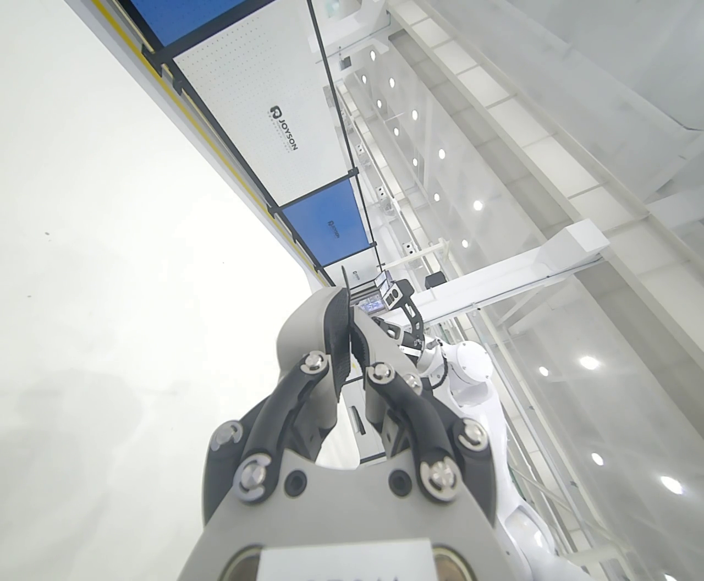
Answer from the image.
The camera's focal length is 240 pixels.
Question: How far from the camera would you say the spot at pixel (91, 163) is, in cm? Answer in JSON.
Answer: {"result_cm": 20.9}

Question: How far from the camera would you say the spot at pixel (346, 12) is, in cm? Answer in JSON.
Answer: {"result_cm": 382.0}

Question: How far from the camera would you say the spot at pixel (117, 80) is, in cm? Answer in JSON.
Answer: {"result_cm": 27.7}

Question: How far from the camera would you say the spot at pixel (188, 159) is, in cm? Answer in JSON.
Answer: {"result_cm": 36.1}

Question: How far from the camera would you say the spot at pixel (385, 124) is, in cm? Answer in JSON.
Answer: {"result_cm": 501.5}

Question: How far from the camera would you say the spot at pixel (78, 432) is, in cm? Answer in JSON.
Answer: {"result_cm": 14.6}

